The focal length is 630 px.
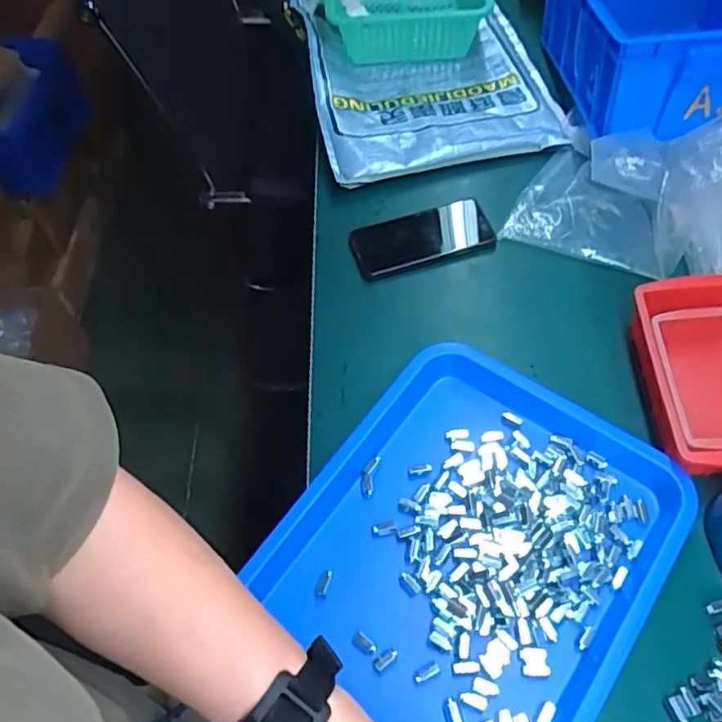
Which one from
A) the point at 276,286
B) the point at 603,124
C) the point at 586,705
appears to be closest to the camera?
the point at 586,705

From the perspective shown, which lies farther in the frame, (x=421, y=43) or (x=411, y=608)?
(x=421, y=43)

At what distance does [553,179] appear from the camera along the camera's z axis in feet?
2.665

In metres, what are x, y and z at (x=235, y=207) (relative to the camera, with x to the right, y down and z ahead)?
(-0.205, -0.251, 1.058)

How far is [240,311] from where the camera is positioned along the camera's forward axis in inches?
53.39

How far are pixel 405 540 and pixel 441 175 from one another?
49.3 centimetres

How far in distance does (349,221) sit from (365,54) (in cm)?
30.9

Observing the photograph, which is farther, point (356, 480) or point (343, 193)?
point (343, 193)

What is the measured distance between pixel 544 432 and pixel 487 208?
33.7 cm

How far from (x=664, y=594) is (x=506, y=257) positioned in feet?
1.350

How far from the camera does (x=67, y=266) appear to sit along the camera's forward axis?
64.35 inches

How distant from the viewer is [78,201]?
1651 mm

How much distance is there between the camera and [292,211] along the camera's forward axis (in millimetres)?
1042

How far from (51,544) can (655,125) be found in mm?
767

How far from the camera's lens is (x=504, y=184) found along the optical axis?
2.707 feet

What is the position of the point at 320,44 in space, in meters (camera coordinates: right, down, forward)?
(-0.055, -0.444, 0.913)

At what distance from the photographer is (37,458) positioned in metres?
0.275

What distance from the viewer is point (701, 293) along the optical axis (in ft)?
2.108

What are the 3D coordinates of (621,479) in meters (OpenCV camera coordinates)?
(0.249, 0.114, 0.589)

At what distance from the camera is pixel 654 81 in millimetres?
710

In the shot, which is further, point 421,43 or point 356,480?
point 421,43

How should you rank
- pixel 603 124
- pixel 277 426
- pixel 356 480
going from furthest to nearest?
pixel 277 426 > pixel 603 124 > pixel 356 480

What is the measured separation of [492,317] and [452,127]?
1.002ft
